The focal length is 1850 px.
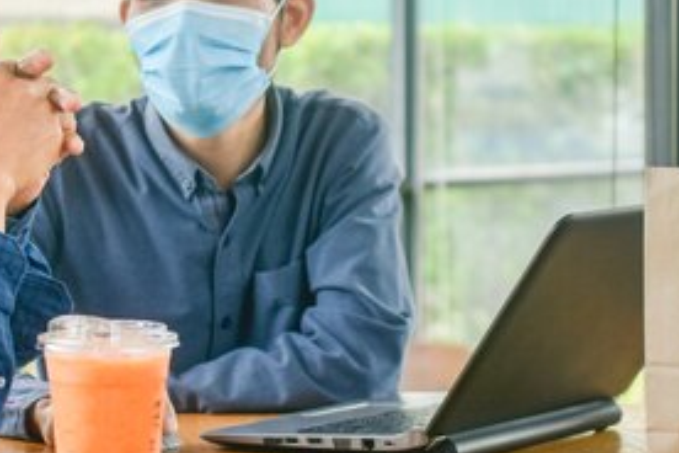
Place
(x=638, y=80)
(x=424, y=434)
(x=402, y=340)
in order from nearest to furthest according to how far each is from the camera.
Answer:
(x=424, y=434)
(x=402, y=340)
(x=638, y=80)

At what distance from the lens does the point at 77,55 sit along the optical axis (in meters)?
3.70

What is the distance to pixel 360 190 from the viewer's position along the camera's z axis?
7.46 ft

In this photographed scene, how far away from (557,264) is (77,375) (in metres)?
0.50

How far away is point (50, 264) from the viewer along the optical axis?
2.24 m

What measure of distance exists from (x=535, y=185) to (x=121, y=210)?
6.73 ft

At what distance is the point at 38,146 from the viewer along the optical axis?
1.61 m

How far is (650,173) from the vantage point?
1536mm

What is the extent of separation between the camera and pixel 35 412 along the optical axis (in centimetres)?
183

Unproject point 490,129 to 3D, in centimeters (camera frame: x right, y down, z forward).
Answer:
(34, -22, 418)

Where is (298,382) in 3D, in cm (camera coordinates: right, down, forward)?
(-4, 17, 202)

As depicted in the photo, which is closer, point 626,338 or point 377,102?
point 626,338

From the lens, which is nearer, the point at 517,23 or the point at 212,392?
the point at 212,392

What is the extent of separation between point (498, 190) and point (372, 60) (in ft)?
1.37

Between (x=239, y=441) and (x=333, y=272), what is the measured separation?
16.8 inches

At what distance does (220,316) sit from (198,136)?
9.6 inches

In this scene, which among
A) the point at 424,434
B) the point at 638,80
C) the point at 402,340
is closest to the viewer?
the point at 424,434

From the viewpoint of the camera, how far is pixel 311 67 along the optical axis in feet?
13.2

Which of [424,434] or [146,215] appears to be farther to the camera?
[146,215]

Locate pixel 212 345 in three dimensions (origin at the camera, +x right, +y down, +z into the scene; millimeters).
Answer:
(-155, 146, 2258)

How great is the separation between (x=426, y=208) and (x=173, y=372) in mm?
2039

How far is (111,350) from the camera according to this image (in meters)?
1.38

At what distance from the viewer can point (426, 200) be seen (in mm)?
4095
